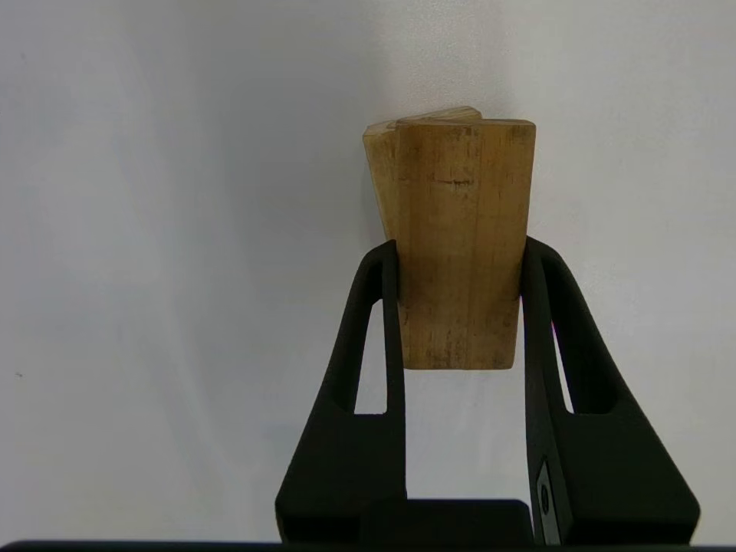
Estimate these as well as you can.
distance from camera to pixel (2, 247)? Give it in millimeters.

about 195 mm

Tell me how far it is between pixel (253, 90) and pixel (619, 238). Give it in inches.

about 6.2 in

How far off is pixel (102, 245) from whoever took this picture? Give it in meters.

about 0.196 m

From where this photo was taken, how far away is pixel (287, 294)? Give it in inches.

about 8.1 in

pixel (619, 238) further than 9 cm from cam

yep

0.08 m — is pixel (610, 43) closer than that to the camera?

nope

